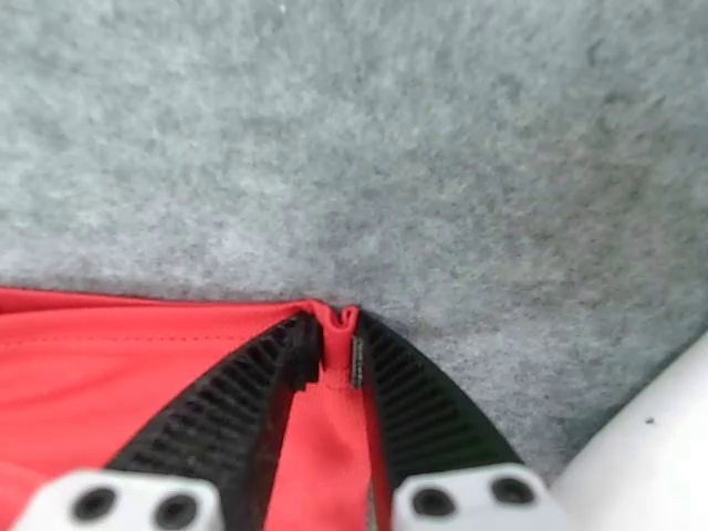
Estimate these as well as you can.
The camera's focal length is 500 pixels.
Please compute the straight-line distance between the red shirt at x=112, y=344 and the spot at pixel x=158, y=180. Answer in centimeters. 4.7cm.
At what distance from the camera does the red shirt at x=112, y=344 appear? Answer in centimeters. 12.7cm.
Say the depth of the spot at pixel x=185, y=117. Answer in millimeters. 98mm.
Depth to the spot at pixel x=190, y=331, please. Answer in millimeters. 124mm.
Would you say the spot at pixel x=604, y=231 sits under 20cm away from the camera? Yes.
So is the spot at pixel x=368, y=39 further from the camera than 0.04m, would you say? Yes.
